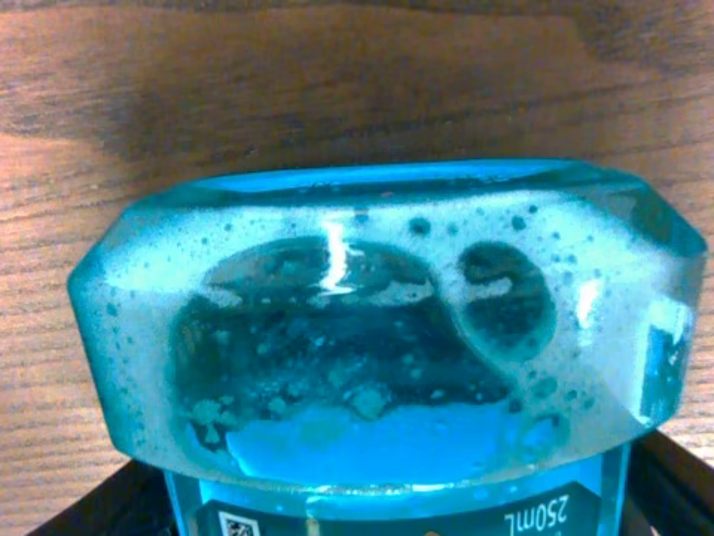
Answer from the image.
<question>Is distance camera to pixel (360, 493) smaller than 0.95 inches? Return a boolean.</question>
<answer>false</answer>
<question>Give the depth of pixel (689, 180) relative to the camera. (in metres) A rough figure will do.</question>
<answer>approx. 0.08 metres</answer>
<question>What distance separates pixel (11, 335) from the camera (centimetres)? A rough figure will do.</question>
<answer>approx. 9 centimetres</answer>
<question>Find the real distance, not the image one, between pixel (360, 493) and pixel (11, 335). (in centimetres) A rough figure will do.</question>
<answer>approx. 8 centimetres</answer>
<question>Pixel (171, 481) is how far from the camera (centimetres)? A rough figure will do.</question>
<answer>approx. 7 centimetres</answer>
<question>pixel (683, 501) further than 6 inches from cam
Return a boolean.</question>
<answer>false</answer>
